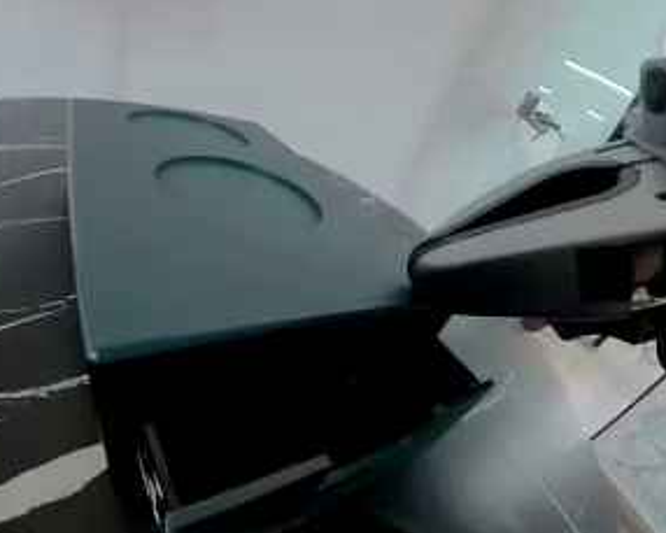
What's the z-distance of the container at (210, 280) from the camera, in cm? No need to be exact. 10cm
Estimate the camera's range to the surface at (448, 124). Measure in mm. 921mm
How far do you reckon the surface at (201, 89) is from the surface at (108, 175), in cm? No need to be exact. 50cm
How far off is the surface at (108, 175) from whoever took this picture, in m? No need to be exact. 0.13m
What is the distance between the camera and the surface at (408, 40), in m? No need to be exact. 0.70m
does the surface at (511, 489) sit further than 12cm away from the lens yes
